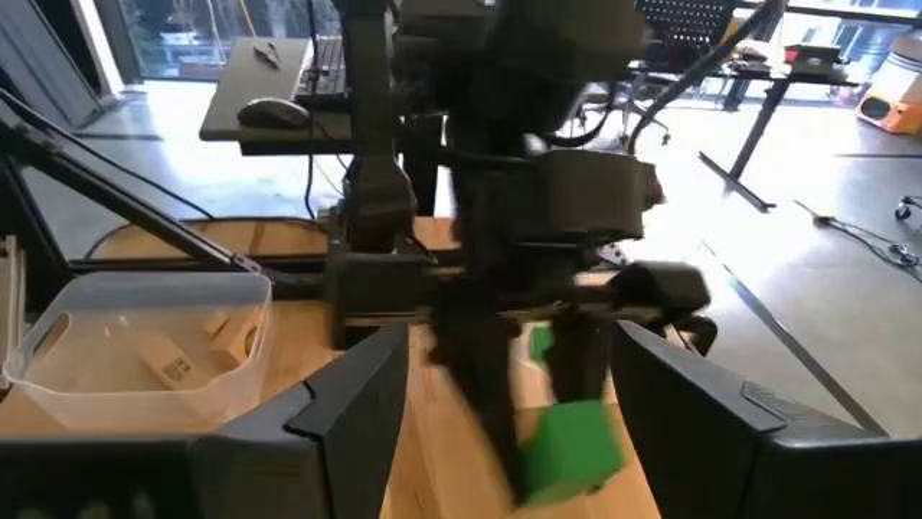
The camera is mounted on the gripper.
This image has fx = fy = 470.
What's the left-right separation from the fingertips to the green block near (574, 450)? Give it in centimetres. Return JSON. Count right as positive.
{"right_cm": 3}
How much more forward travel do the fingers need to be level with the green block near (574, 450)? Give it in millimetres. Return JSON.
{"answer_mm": 42}
